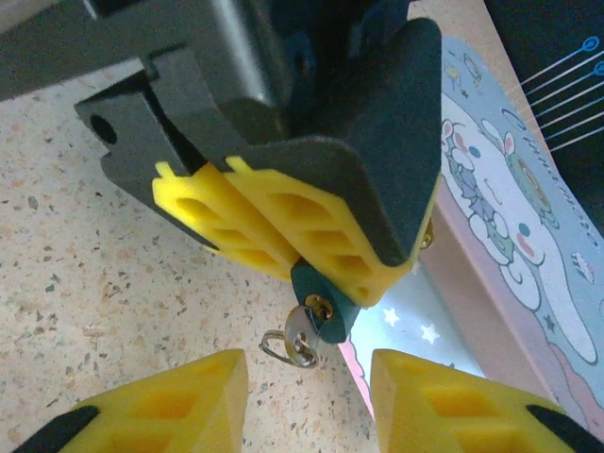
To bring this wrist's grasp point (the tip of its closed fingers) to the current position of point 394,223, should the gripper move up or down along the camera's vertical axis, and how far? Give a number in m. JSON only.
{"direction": "up", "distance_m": 0.036}

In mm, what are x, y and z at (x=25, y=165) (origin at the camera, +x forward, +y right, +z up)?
(123, -94, 22)

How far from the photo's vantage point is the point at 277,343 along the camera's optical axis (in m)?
0.160

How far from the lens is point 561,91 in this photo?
519 millimetres

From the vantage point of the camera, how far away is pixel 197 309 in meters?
0.143

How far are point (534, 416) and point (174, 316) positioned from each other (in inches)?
4.55

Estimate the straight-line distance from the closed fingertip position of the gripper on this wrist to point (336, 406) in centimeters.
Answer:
8.8

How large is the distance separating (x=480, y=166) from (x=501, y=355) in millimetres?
73

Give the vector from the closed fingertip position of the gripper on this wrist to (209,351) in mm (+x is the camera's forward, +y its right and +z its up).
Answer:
(48, -37, -12)

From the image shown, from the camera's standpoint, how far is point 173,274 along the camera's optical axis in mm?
142

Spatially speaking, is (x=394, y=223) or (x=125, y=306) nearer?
(x=394, y=223)

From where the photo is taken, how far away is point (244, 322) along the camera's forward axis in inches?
6.05

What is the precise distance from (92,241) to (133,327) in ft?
0.110

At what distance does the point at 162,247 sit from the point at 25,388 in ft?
0.196

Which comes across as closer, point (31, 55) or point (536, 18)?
point (31, 55)

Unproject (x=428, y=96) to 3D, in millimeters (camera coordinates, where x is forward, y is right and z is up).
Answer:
(76, 26, 28)

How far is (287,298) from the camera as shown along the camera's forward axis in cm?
17.0

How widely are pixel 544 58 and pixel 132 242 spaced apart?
2.055 ft

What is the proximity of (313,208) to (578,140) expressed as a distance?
0.598 meters

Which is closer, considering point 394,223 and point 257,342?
point 394,223

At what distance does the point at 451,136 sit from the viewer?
145mm

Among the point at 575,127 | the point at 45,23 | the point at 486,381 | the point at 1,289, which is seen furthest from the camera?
the point at 575,127

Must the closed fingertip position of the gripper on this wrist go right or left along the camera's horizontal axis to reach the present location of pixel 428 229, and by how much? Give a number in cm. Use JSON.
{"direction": "right", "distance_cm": 4.0}

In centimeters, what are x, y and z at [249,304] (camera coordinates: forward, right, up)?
(15.7, -2.3, -3.2)

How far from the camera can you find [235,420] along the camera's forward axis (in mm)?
83

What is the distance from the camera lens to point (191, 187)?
7.0cm

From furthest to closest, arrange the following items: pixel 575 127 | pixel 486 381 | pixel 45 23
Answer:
pixel 575 127 > pixel 486 381 > pixel 45 23
